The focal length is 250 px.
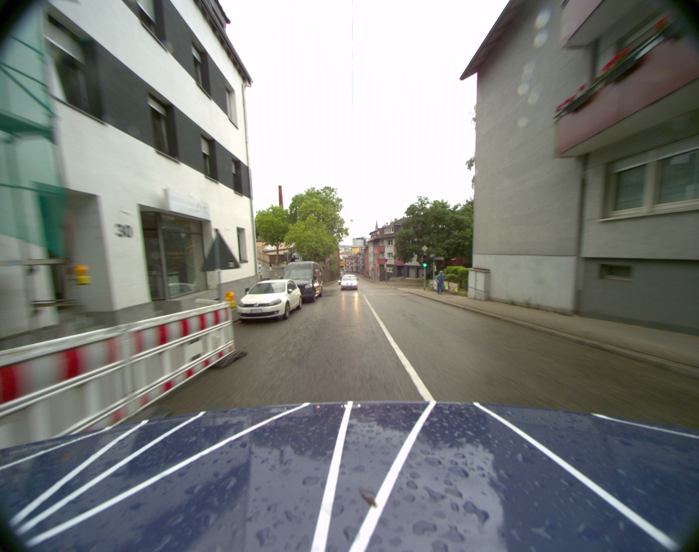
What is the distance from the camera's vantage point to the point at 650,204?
5371mm

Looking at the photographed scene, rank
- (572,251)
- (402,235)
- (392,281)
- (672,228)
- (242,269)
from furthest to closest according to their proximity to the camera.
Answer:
(392,281) > (402,235) > (242,269) > (572,251) > (672,228)

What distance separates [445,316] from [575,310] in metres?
3.68

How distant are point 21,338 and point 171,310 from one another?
3521 mm

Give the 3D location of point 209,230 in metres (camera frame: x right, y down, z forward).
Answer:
(-5.49, -1.85, 9.51)

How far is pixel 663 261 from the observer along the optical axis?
5.05 m

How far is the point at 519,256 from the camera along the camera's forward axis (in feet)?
30.5

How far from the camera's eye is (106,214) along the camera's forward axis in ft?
17.9

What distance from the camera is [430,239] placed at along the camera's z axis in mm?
32907

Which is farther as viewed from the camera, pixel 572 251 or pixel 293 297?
pixel 293 297

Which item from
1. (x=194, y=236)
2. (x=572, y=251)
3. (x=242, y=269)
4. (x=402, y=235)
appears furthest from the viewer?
(x=402, y=235)

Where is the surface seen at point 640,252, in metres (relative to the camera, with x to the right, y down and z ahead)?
(6.44, -0.59, 5.47)

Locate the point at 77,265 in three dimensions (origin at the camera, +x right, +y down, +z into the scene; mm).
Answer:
(-5938, -287, 5335)

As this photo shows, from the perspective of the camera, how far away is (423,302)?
13695 millimetres

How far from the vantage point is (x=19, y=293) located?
12.6 ft

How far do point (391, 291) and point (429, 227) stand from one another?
1807 centimetres

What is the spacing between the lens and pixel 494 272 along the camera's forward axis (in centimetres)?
1104

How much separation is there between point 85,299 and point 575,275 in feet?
40.8

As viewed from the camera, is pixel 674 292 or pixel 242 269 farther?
pixel 242 269

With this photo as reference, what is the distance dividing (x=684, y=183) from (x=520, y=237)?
434 cm

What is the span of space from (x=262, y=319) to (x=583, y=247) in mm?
9874

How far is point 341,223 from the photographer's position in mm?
54530

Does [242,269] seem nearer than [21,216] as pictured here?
No
